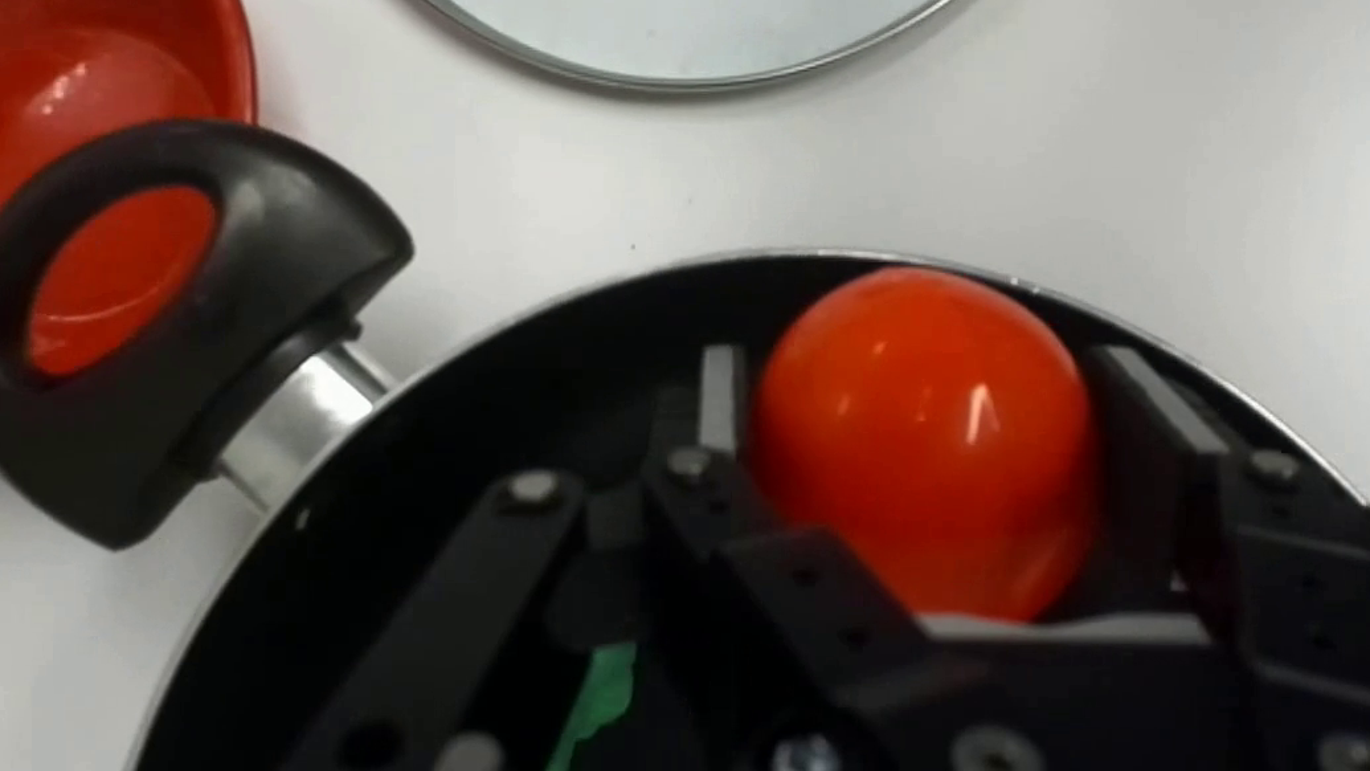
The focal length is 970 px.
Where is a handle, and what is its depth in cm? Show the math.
Pixel: (208, 327)
Edge pixels: (27, 180), (261, 403)
Size in the image = √((261 − 27)² + (403 − 180)²) = 323 px
Real size ≈ 5.7 cm
Distance = focal length × real size / size in the image = 970 × 5.7 / 323 = 17.1 cm
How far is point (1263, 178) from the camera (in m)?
0.275
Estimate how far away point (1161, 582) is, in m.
0.139
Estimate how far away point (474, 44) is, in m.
0.289
